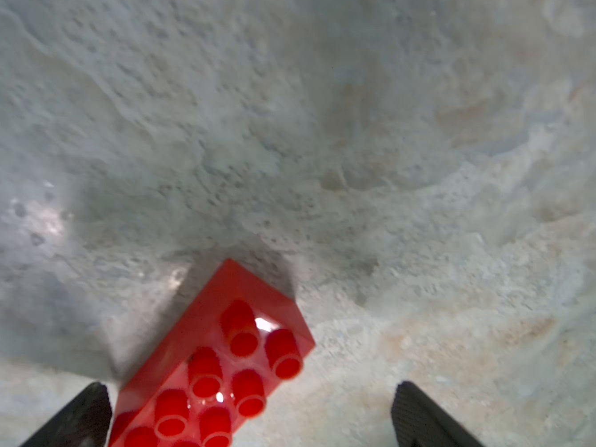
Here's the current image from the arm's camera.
Is it the spot at pixel [449, 108] or the red lego brick at [212, 376] that's closer to the camera? Tell me briefly.
Pretty sure it's the red lego brick at [212, 376].
Is it the spot at pixel [74, 90] or the spot at pixel [400, 222] that's closer to the camera? Tell me briefly.
Pretty sure it's the spot at pixel [74, 90].
Is it the spot at pixel [279, 28] or the spot at pixel [544, 384] that's closer to the camera? Tell me briefly.
Pretty sure it's the spot at pixel [279, 28].
Is it the spot at pixel [505, 254] or the spot at pixel [396, 169] that's closer to the camera? Tell me briefly.
Pretty sure it's the spot at pixel [396, 169].
